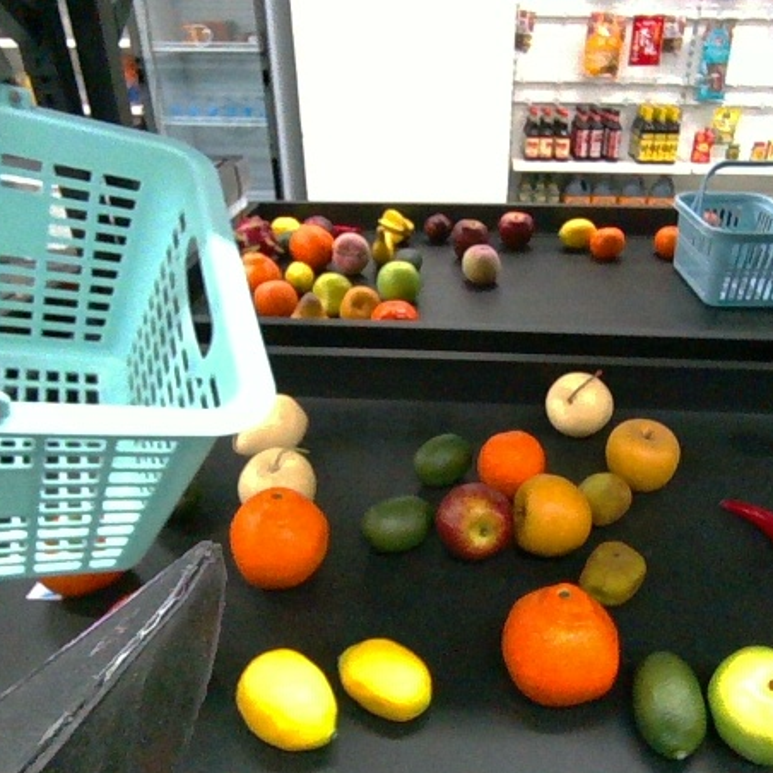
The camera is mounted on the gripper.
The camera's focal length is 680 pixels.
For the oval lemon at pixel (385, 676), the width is 6 centimeters.
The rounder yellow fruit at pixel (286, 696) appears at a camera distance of 52 centimeters.
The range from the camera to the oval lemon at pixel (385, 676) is 54 centimeters.
